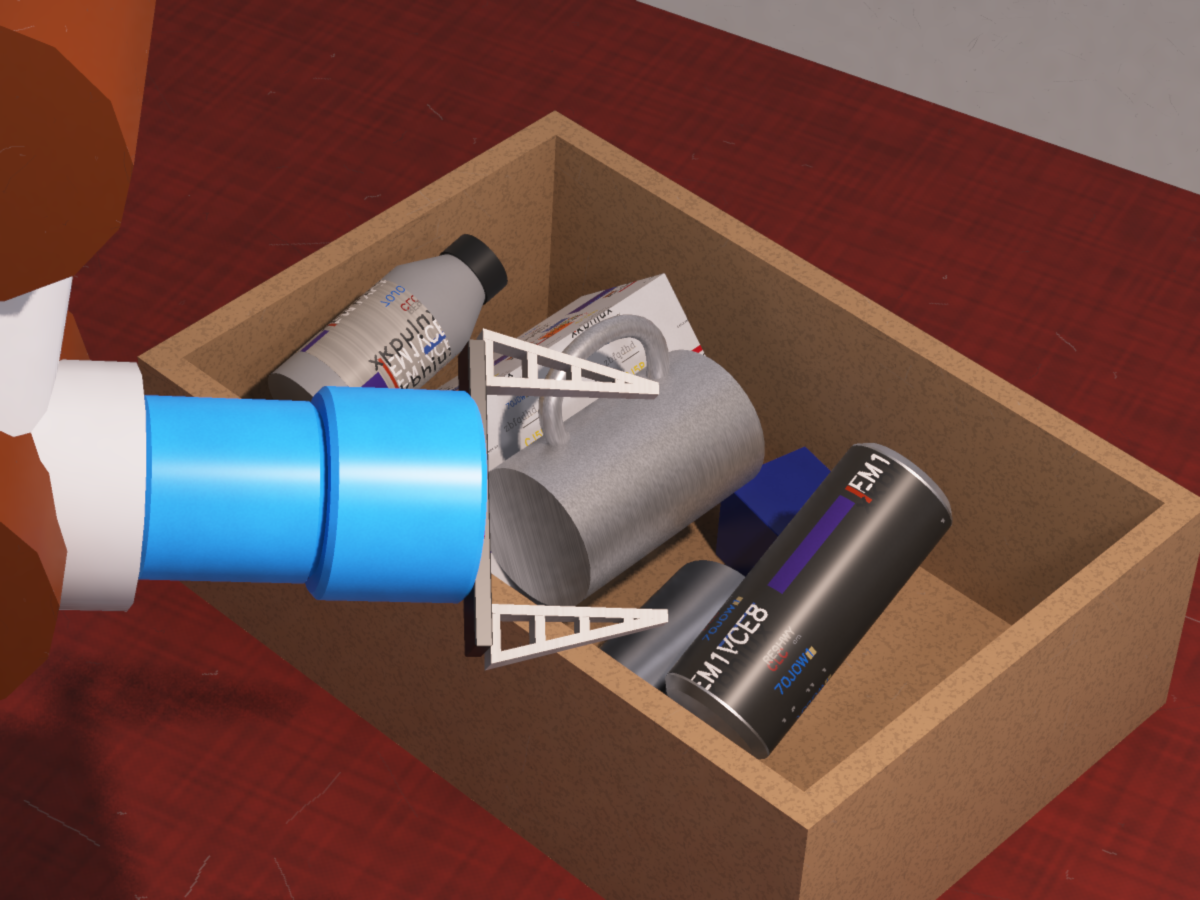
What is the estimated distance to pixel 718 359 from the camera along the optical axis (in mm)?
1607

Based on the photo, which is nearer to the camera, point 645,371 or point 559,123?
point 645,371

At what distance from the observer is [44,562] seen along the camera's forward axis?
1049 millimetres

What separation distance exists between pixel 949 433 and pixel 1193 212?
0.334 metres

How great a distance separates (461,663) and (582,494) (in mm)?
86

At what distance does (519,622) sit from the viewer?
4.495 feet

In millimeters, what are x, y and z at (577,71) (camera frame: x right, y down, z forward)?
(-12, -204, 1856)

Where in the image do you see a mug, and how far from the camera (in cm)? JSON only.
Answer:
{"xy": [620, 469], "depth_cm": 143.3}

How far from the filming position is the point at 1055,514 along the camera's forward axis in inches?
58.77

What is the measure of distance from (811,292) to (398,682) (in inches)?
10.21

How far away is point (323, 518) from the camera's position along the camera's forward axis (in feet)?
3.621

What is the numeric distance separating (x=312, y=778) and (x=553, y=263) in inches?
12.56

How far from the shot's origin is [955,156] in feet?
5.955

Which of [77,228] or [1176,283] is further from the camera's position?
[1176,283]

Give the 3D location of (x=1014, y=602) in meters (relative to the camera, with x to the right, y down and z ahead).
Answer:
(0.185, 0.068, 1.540)

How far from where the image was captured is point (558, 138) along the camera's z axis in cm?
161.2

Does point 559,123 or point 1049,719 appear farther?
point 559,123

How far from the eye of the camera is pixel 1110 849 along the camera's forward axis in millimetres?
1456
